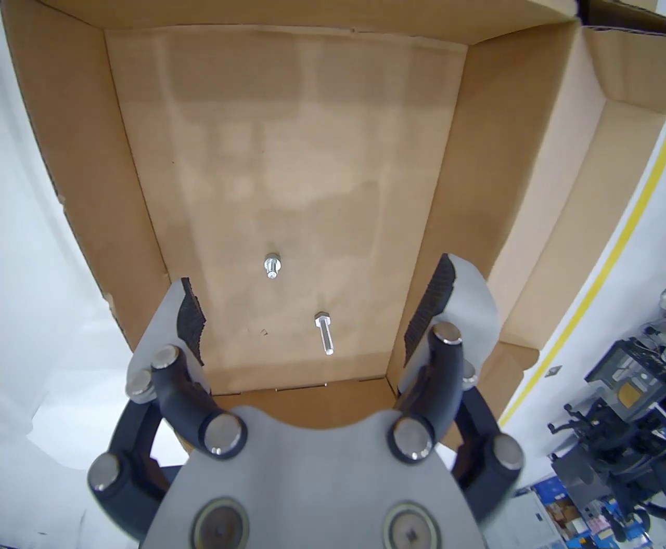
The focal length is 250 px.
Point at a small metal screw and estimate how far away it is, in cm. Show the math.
Position in the image: (322, 319)
Edge pixels: (321, 312), (326, 354)
Apparent span = √((326 − 321)² + (354 − 312)²) = 42 px
True span ≈ 3.8 cm
Distance = focal length × true span / apparent span = 250 × 3.8 / 42 = 22.6 cm
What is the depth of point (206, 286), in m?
0.199
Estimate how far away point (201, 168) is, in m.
0.156
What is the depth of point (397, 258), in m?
0.210
